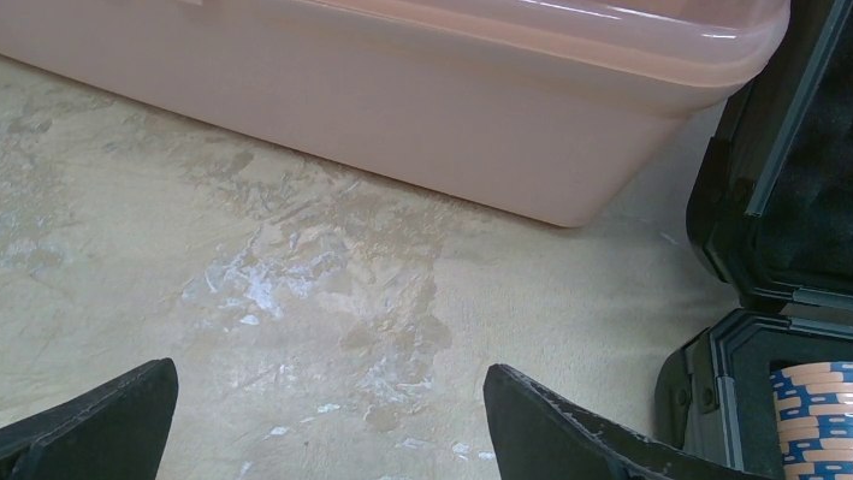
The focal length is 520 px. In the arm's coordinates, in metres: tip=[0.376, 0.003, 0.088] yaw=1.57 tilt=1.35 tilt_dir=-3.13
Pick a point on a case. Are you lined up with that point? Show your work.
Case: at (774, 196)
Going straight down, the gripper lands at: (344, 438)
Offset right in the image ≈ 0.156 m
Offset up in the image ≈ 0.066 m
Image right, in the arm's axes = (cos(yaw), sin(yaw)) = (cos(1.57), sin(1.57)) = (0.001, 1.000)
Image up, in the arm's axes = (-sin(yaw), cos(yaw)) = (-1.000, 0.001)
Move = offset right × image right + offset up × image up = 0.156 × (0.001, 1.000) + 0.066 × (-1.000, 0.001) = (-0.066, 0.156) m
Goal = tip + move = (0.376, 0.003) + (-0.066, 0.156) = (0.310, 0.159) m
Distance to move = √((-0.066)² + 0.156²) = 0.169 m
Lined up (within 0.02 m)? 0.169 ≥ 0.02, so no
